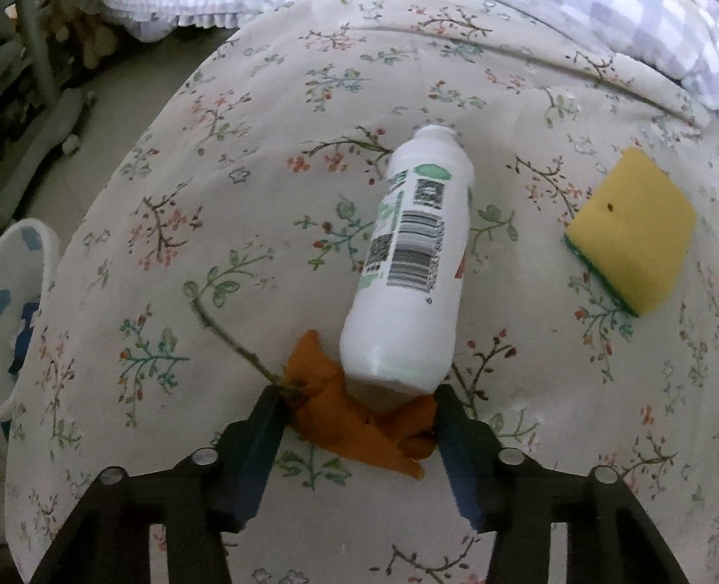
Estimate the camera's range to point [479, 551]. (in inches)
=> 3.3 inches.
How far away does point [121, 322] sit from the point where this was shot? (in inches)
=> 4.9 inches, roughly.
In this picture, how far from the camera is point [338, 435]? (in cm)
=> Approximately 9.5 centimeters.
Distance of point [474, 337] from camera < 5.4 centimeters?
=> no
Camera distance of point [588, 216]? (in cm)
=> I'd estimate 10.2 centimeters.
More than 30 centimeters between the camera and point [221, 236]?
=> no
